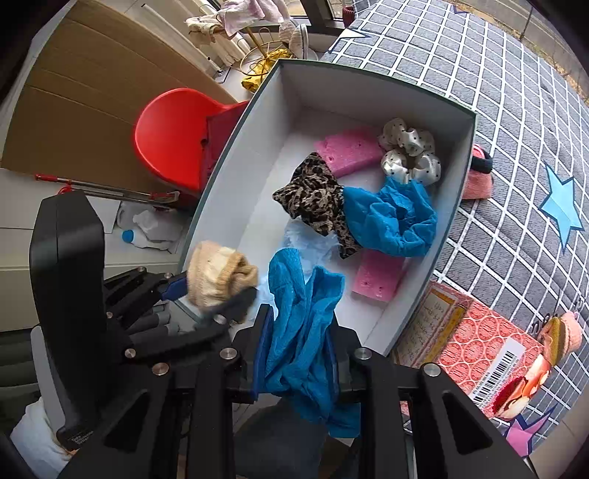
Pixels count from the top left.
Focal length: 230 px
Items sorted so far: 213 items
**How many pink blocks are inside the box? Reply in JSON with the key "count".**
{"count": 2}

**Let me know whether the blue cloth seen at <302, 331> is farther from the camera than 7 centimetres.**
yes

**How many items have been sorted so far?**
So far, 213 items have been sorted.

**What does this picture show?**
A view from above of black gripper equipment holding blue fabric over a pale box that contains scrunchies and pink objects, next to a grey patterned surface with colourful stars.

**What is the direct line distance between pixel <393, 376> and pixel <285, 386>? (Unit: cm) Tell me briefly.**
Straight line: 5 centimetres.

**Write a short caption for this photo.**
A gripper holds a crumpled blue cloth over an open box of small items.

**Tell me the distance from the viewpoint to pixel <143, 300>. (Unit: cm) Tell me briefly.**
Close to 14 centimetres.

